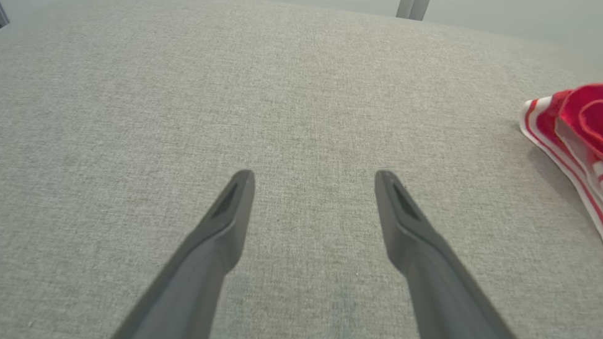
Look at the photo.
The surface at 191,142 or the surface at 121,215: which one is farther away from the camera?
Options: the surface at 191,142 | the surface at 121,215
Answer:
the surface at 191,142
Pick the nearer of the surface at 476,178 and the surface at 196,41.
Options: the surface at 196,41 | the surface at 476,178
Answer:
the surface at 476,178
What's the range from the camera to the surface at 126,80?
Options: 10.1 cm | 23.0 cm | 34.8 cm | 15.2 cm
Answer:
23.0 cm
Find the distance between the surface at 196,41 and the surface at 121,215.
Options: 9.0 cm | 27.0 cm | 13.0 cm | 18.7 cm
Answer:
18.7 cm
Depth order question: does the surface at 435,278 come after the surface at 431,7 going away from the camera?
Options: No | Yes
Answer:
No
Can you measure the surface at 476,178 to the surface at 126,80?
Options: 26.3 cm | 71.1 cm | 43.2 cm
Answer:
26.3 cm
